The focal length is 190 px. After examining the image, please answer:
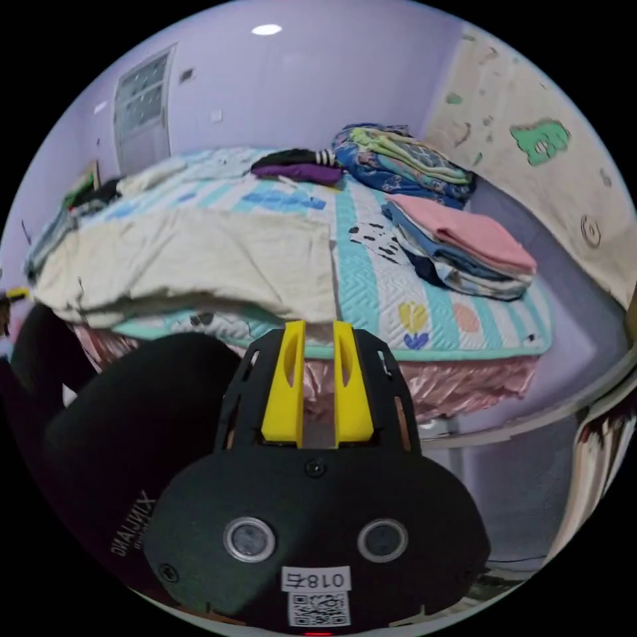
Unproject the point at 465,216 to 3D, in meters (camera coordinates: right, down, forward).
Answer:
(0.403, -0.301, 0.375)

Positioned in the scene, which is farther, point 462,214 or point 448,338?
point 462,214

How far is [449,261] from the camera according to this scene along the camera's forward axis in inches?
11.93

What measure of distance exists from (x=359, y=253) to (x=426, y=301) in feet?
0.510

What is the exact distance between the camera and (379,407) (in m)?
0.068

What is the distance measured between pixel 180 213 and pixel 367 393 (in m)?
0.476

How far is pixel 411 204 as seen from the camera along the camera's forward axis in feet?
1.180

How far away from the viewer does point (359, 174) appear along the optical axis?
62.8 cm

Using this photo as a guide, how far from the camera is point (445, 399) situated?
1.370ft

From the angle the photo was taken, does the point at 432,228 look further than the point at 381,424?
Yes

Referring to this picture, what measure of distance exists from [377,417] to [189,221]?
44.3cm

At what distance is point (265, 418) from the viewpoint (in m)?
0.064

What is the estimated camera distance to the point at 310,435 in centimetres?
64.8

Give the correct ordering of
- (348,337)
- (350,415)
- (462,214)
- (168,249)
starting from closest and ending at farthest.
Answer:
1. (350,415)
2. (348,337)
3. (168,249)
4. (462,214)

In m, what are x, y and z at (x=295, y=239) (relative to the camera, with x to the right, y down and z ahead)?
(-0.045, -0.153, 0.312)

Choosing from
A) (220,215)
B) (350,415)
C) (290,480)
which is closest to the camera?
(290,480)

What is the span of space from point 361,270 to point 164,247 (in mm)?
368

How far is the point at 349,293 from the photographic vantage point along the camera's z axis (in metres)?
0.280

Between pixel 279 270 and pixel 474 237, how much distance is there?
0.403 meters

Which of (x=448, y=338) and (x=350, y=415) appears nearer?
(x=350, y=415)

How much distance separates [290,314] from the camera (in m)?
0.248

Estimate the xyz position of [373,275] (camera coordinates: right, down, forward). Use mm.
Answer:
(90, -83, 303)

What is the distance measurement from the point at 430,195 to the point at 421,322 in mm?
754
